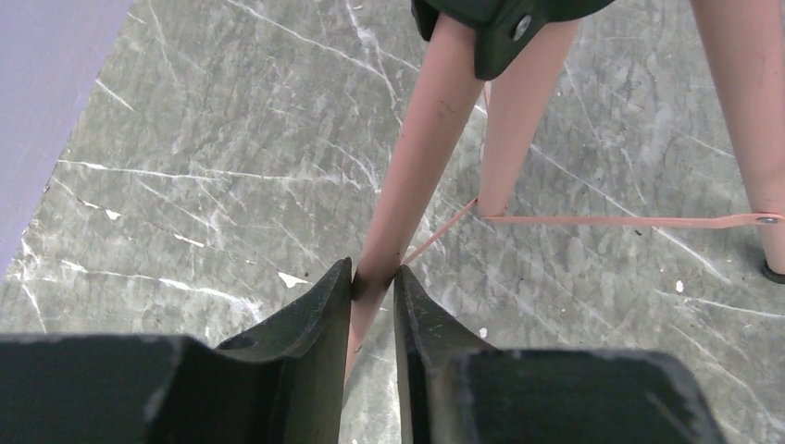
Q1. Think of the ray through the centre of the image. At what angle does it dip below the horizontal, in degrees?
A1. approx. 75°

